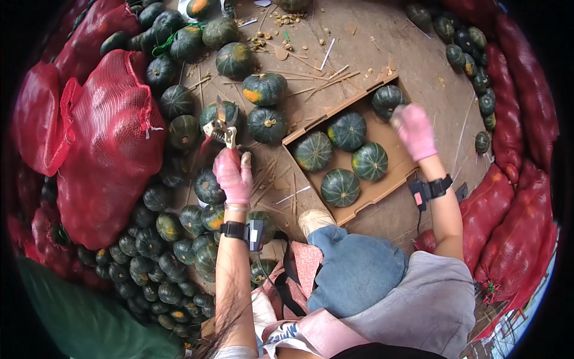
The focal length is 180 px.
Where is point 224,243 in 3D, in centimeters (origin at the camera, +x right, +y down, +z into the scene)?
(-12.2, 12.7, 35.4)

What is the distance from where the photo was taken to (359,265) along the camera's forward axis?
0.192 metres

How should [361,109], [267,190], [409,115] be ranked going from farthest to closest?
1. [267,190]
2. [361,109]
3. [409,115]

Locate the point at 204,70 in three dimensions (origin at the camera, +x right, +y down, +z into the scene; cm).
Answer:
(-21.4, -30.2, 39.6)

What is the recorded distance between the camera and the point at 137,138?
0.237 m

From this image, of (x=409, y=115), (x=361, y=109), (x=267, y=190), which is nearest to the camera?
(x=409, y=115)

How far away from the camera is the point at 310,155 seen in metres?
0.403

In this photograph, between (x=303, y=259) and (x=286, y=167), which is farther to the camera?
(x=286, y=167)

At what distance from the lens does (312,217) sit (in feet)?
1.599

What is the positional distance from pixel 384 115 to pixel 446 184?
23.2 centimetres

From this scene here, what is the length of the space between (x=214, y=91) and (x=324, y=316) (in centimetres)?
51.6

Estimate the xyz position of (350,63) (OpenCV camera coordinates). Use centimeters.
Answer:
(18.0, -31.5, 39.0)

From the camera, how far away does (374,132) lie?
492mm

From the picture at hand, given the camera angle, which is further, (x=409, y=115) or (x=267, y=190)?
(x=267, y=190)

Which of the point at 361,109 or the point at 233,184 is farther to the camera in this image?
the point at 361,109

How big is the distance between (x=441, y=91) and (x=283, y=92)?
22.12 inches

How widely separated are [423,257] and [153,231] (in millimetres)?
692

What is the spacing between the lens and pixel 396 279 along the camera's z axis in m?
0.167

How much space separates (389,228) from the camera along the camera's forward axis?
553mm

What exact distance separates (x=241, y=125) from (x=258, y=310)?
496 millimetres

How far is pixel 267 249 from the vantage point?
581 millimetres

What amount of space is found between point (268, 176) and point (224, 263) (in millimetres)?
255

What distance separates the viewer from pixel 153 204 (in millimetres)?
419
